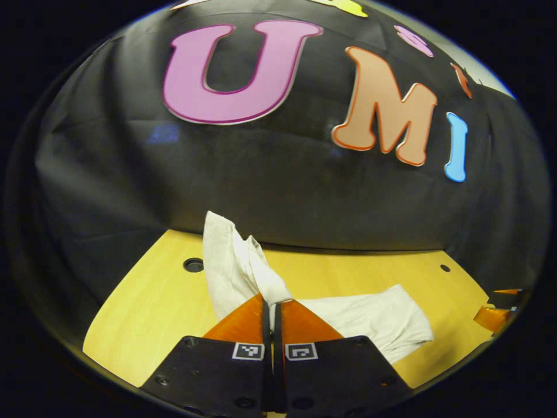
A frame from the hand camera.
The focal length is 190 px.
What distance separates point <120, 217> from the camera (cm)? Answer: 37.6 centimeters
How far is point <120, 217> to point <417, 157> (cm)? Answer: 78.5 centimeters
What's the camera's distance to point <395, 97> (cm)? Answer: 26.1 centimeters
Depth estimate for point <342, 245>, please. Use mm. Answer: 490 millimeters
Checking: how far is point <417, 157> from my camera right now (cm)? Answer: 33.4 centimeters
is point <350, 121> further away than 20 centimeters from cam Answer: yes
